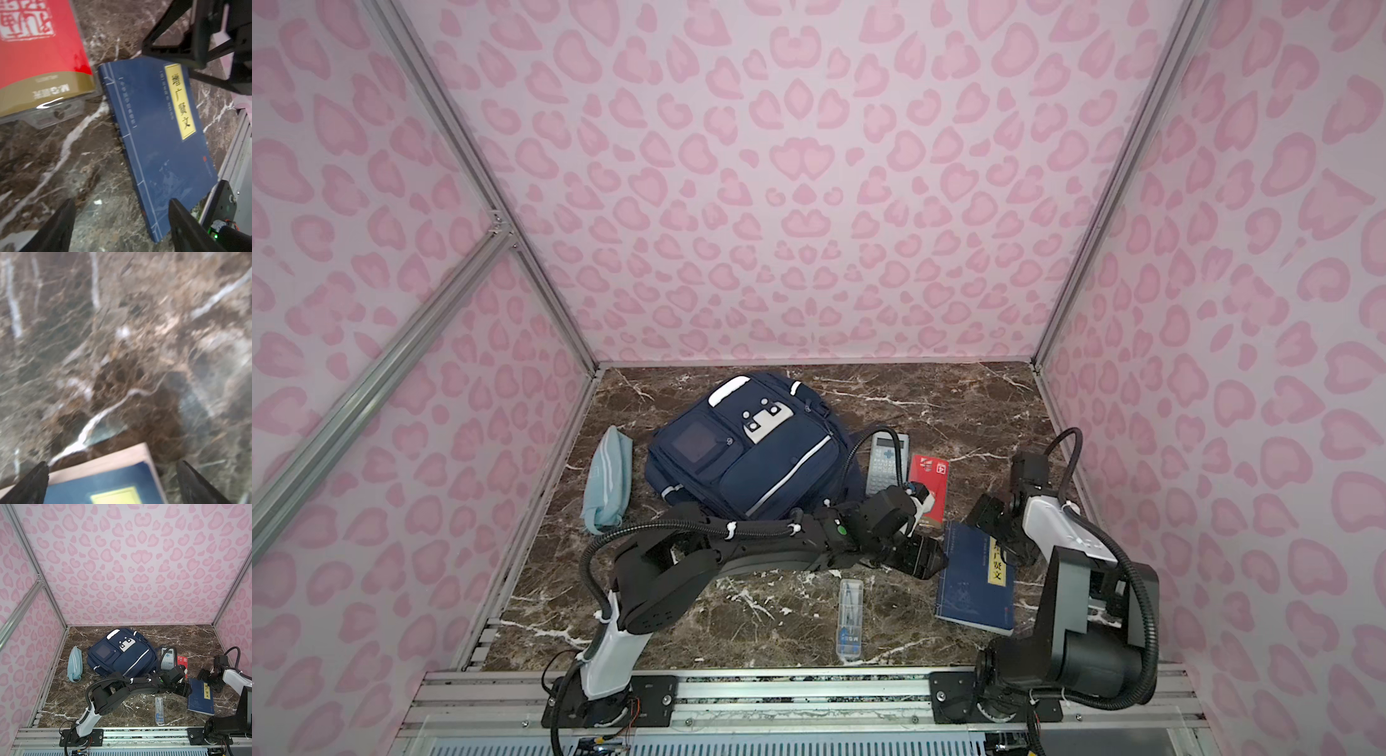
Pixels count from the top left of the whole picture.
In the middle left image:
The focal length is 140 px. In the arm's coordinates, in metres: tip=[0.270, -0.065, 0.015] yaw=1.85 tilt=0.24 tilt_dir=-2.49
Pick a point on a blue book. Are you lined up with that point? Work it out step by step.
Blue book: at (103, 483)
Spot straight below the gripper: (110, 459)
Offset right in the picture ≈ -0.004 m
Offset up in the picture ≈ -0.012 m
Picture right, in the arm's axes = (cos(yaw), sin(yaw)) = (cos(1.85), sin(1.85)) = (-0.276, 0.961)
Picture up, in the arm's axes = (-sin(yaw), cos(yaw)) = (-0.961, -0.276)
Move = offset right × picture right + offset up × picture up = -0.004 × (-0.276, 0.961) + (-0.012) × (-0.961, -0.276) = (0.013, -0.001) m
Goal = tip + move = (0.270, -0.065) + (0.013, -0.001) = (0.283, -0.066) m
Distance to move = √(0.013² + (-0.001)²) = 0.013 m
Lined up (within 0.02 m)? 0.013 < 0.02, so yes
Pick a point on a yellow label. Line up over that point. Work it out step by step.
Yellow label: at (114, 496)
Spot straight below the gripper: (110, 459)
Offset right in the picture ≈ 0.003 m
Offset up in the picture ≈ -0.021 m
Picture right, in the arm's axes = (cos(yaw), sin(yaw)) = (cos(1.85), sin(1.85)) = (-0.276, 0.961)
Picture up, in the arm's axes = (-sin(yaw), cos(yaw)) = (-0.961, -0.276)
Move = offset right × picture right + offset up × picture up = 0.003 × (-0.276, 0.961) + (-0.021) × (-0.961, -0.276) = (0.019, 0.009) m
Goal = tip + move = (0.270, -0.065) + (0.019, 0.009) = (0.289, -0.056) m
Distance to move = √(0.019² + 0.009²) = 0.021 m
Lined up to begin with (within 0.02 m)? 0.021 ≥ 0.02, so no
